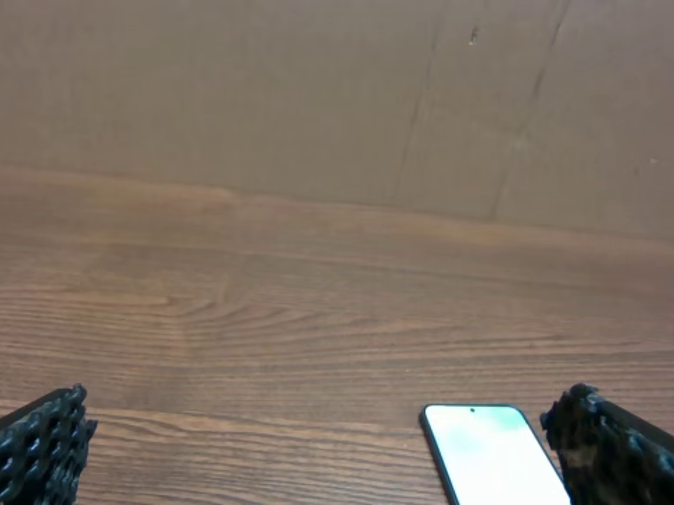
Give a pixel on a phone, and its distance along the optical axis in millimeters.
<487, 452>, 300 mm

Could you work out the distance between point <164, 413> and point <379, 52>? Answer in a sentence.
distance from point <164, 413> to point <379, 52> is roughly 460 mm

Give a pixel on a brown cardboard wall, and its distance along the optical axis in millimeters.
<305, 98>, 563 mm

